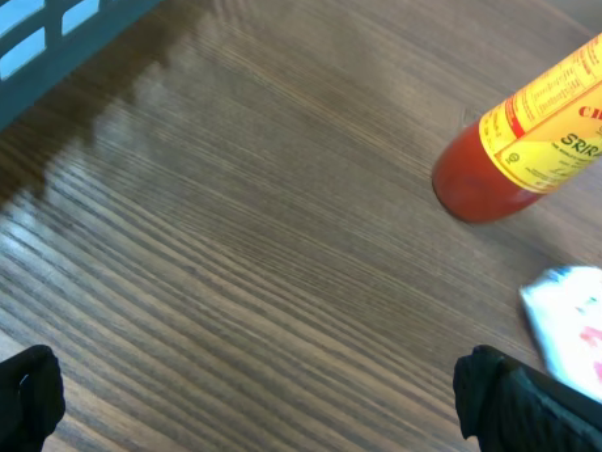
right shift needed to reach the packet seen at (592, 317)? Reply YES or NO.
YES

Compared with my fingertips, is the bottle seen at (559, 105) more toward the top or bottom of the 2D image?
top

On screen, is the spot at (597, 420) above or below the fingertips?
below

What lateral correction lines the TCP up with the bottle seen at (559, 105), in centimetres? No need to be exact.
15 to the right

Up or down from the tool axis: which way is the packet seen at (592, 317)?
down

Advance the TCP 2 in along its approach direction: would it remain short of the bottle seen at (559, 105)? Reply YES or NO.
YES

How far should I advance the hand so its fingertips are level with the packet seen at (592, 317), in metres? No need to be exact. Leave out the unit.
0.12

